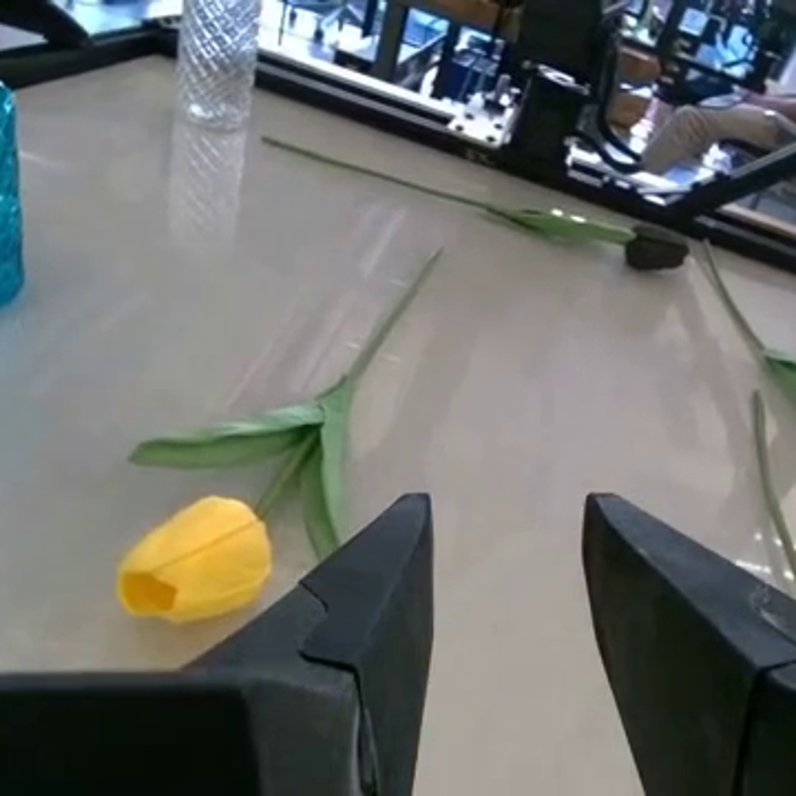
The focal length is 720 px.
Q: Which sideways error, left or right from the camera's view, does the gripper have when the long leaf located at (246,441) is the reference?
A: right
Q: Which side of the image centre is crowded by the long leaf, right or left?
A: left
